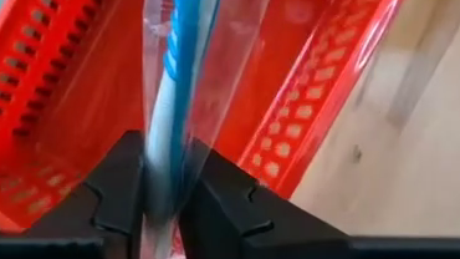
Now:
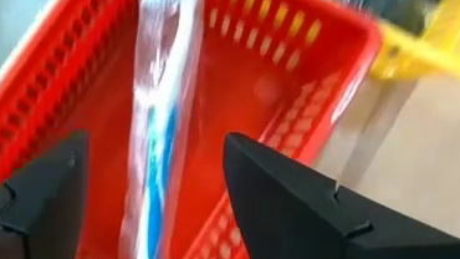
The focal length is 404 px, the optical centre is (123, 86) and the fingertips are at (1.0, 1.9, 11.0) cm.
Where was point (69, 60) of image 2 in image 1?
out of view
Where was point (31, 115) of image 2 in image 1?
[36, 58]
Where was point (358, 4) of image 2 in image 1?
out of view
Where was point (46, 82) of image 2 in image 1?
[48, 20]
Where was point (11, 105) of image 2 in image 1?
[12, 47]
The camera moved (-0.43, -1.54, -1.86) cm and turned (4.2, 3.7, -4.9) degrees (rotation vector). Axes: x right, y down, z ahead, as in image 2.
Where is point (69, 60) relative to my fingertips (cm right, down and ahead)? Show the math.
Same point in image 1: out of view, so can't triangulate
Depth ≈ 18.5 cm
Right of the camera = (x - centre x) · depth / focal length = (69 - 123) · 18.5 / 404 = -2.5 cm
Down from the camera = (y - centre y) · depth / focal length = (60 - 86) · 18.5 / 404 = -1.2 cm
Offset = (right, down, depth) - fingertips = (-2.5, -1.2, 18.5) - (1.0, 1.9, 11.0) = (-3.5, -3.1, 7.5) cm
If I closed now, would that point be between the fingertips? no
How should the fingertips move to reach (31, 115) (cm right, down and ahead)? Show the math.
Same point in image 1: (36, 58)
Lens distortion: small
With the camera's turn undone = (36, 58) rotated by (-4.2, -3.7, 4.9) degrees = (10, 79)
Parallax in y = 79 - 115 = -36 px
Pixels from centre = 79 - 86 = -7 px
Depth = (focal length · move down - pixels from centre · move ahead) / parallax = (404 · (-1.54) - (-7) · (-1.86)) / (-36) = (-622.16 - 13.02) / (-36) = -635.18 / (-36) = 17.6 cm
Right of the camera = (x - centre x) · depth / focal length = (31 - 123) · 17.6 / 404 = -4.0 cm
Down from the camera = (y - centre y) · depth / focal length = (115 - 86) · 17.6 / 404 = 1.3 cm
Offset = (right, down, depth) - fingertips = (-4.0, 1.3, 17.6) - (1.0, 1.9, 11.0) = (-5.0, -0.6, 6.6) cm
If I closed now, would that point be between the fingertips? no
